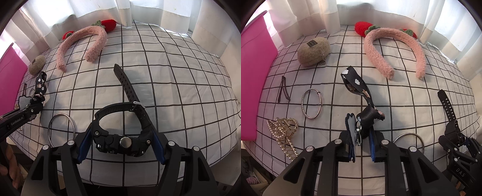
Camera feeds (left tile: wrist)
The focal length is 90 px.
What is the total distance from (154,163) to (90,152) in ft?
0.302

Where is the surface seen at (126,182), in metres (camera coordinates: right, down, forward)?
(0.008, 0.110, 0.093)

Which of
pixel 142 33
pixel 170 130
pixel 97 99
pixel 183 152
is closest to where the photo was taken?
pixel 183 152

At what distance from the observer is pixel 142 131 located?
107 millimetres

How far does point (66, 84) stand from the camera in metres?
0.165

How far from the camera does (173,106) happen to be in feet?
0.411

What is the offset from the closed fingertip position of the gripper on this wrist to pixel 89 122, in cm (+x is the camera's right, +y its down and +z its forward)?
(-4.9, -0.7, 0.4)

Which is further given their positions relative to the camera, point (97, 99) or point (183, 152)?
point (97, 99)

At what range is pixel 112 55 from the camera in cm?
17.3

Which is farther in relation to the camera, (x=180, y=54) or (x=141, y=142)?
(x=180, y=54)

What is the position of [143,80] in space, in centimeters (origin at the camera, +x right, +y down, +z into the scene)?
(3.7, -3.6, 14.5)

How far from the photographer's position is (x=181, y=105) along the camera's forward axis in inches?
4.88

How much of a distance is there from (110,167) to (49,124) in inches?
5.47

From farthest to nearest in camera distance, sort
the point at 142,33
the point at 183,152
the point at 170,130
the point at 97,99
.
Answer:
the point at 142,33 → the point at 97,99 → the point at 170,130 → the point at 183,152

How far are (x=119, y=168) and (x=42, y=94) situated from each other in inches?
7.71

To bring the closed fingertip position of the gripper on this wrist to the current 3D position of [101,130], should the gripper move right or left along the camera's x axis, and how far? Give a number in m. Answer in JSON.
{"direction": "left", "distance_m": 0.019}

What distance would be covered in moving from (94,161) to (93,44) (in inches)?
10.04

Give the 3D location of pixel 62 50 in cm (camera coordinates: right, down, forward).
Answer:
(-16.3, -14.6, 18.9)

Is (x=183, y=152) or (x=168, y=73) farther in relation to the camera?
(x=168, y=73)

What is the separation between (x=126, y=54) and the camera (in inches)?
6.65

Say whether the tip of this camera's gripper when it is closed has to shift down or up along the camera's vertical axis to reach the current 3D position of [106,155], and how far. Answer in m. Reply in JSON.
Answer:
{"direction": "down", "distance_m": 0.036}

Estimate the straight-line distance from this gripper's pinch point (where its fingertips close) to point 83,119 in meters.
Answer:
0.061

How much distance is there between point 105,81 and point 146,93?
0.232ft

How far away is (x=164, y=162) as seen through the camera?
5.9 centimetres

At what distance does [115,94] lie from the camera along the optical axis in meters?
0.143

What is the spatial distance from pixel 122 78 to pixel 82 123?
0.311ft

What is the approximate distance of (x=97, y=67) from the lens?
0.167 meters
